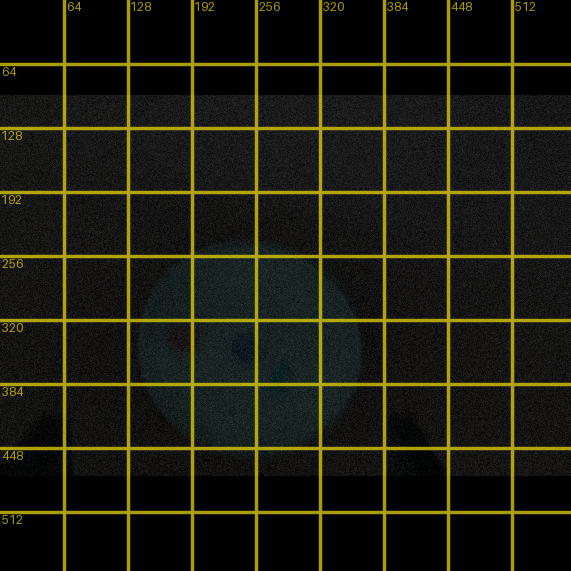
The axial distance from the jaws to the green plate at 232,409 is 33.1 cm.
